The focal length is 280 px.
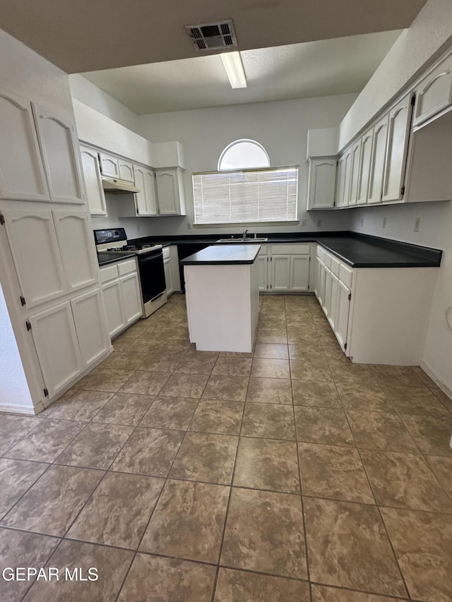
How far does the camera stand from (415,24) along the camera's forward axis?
188 centimetres

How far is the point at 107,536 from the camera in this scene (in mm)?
1222

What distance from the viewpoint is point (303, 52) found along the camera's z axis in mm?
3141

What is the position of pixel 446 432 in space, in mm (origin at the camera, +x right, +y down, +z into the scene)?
(1334, 798, 1707)

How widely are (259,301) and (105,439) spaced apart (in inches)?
121

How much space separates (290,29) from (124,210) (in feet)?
10.2

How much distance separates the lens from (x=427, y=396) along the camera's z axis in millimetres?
2053

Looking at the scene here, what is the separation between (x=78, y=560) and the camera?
114 centimetres

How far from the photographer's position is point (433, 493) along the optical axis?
1342 millimetres

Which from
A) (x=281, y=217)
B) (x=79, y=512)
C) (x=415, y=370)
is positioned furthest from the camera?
(x=281, y=217)

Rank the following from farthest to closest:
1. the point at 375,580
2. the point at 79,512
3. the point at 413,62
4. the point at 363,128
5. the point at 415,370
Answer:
1. the point at 363,128
2. the point at 415,370
3. the point at 413,62
4. the point at 79,512
5. the point at 375,580

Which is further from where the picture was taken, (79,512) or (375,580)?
(79,512)

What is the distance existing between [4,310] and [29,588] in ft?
4.81

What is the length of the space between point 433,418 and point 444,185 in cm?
165

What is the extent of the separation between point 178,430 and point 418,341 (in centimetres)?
209

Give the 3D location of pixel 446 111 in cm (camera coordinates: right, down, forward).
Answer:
(131, -112, 167)

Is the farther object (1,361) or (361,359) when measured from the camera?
(361,359)

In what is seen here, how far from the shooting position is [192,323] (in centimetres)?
286

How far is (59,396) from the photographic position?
2.24 metres

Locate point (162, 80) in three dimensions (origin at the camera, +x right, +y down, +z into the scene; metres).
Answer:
(-0.83, -2.88, 3.69)

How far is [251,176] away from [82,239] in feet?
11.3

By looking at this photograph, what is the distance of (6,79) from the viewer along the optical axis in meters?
1.78

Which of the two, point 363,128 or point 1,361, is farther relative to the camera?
point 363,128
